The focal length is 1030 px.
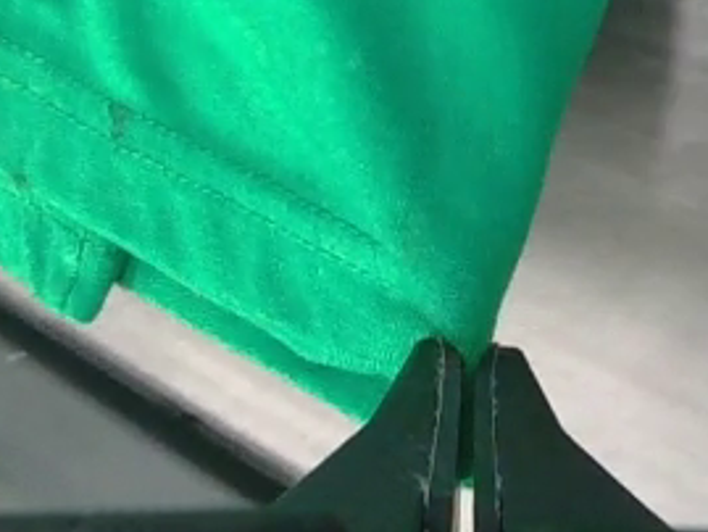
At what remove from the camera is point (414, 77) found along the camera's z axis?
0.479 ft

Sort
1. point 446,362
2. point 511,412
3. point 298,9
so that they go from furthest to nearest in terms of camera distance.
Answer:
point 298,9 > point 446,362 > point 511,412

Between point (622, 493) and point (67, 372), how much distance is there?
9.86 inches

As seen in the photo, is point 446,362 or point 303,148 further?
point 303,148

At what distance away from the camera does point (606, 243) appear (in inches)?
6.89

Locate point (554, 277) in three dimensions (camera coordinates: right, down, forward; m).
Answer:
(0.037, 0.002, 0.186)

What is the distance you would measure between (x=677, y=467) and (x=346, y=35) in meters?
0.097

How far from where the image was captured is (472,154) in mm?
144

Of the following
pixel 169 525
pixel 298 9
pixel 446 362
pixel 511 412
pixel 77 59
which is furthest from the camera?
pixel 77 59

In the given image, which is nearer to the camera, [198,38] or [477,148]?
[477,148]

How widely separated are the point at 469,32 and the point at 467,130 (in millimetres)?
14

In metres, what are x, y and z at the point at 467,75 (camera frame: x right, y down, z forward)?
(0.016, -0.027, 0.144)

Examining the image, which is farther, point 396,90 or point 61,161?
point 61,161

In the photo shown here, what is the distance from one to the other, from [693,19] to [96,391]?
0.213 m

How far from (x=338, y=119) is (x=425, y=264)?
2.5cm

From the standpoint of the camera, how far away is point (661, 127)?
16.0cm

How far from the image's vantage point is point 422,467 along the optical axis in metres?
0.095

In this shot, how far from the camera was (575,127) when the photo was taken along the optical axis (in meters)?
0.171

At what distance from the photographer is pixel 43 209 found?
0.612 ft

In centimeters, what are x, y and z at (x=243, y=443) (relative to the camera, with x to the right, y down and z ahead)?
(-2.7, 4.5, 27.1)

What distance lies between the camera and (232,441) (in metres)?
0.273

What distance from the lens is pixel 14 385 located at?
33.7cm

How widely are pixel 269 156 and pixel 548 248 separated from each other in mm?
54
